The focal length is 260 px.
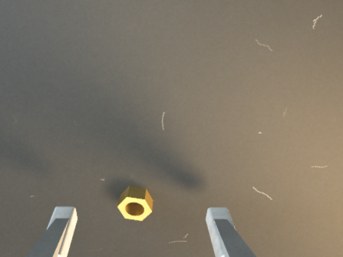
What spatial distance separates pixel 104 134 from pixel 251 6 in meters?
0.081

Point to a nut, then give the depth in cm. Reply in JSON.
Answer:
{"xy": [133, 208], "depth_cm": 14.1}

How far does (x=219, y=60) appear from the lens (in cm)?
10.3

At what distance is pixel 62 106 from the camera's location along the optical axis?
0.371ft

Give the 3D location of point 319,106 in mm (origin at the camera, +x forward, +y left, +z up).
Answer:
(114, -61, 9)

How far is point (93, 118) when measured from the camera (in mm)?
116

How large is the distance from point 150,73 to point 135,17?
0.022m

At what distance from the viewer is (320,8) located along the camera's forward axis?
9.5cm

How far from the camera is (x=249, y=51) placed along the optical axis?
0.102 metres

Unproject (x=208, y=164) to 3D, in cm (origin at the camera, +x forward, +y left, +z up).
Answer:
(12.9, -1.8, -1.7)

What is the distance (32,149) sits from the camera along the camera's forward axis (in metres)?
0.125

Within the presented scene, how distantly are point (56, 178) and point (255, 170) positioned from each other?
4.13 inches

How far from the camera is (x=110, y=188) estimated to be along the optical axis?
0.453ft

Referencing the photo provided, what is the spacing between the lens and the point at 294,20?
0.317 ft
